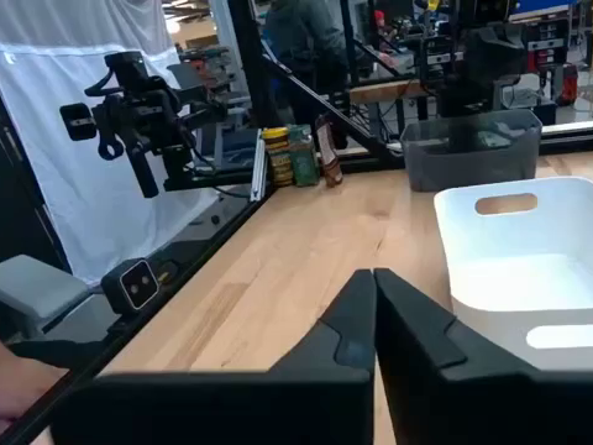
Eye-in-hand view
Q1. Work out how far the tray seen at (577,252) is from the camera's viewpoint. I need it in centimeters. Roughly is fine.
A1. 36 centimeters.

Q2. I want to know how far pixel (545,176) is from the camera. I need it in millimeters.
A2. 559 millimeters.

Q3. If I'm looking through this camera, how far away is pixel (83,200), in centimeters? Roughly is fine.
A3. 260 centimeters.

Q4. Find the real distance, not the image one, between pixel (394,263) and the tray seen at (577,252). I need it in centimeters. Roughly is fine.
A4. 18 centimeters.

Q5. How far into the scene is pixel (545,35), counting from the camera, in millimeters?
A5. 493 millimeters.

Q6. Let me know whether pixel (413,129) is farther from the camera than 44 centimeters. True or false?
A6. True.

